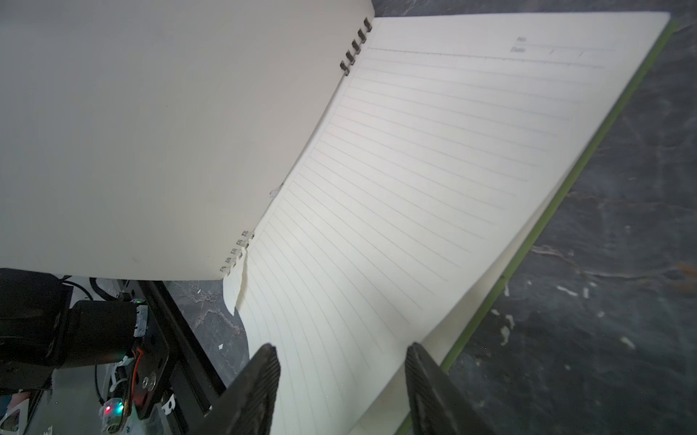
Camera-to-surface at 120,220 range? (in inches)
Approximately 5.9 inches.

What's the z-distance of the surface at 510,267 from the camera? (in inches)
It's about 4.5 inches away.

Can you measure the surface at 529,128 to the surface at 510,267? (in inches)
The distance is about 2.6 inches.

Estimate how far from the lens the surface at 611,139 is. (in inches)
About 4.2 inches from the camera.

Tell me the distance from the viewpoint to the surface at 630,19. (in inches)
About 4.4 inches.

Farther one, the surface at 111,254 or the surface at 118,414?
The surface at 118,414 is deeper.

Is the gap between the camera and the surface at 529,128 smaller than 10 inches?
yes

